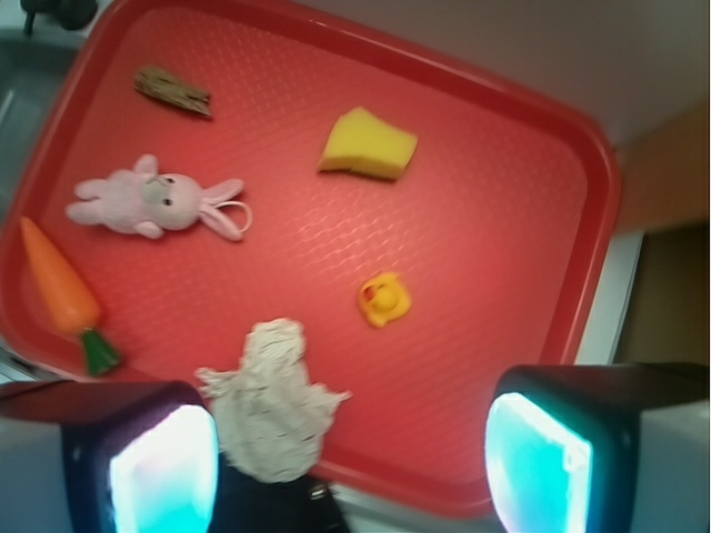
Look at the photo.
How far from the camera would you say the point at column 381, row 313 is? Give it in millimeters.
The depth is 254 mm.

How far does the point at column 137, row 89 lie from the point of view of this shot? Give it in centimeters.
Approximately 26.9 cm.

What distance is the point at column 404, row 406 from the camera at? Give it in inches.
I'd estimate 10.5 in.

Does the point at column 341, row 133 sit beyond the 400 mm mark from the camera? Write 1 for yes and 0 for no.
0

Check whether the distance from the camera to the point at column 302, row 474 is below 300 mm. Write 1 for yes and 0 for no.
1

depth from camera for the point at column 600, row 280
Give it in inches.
11.0 in from the camera.

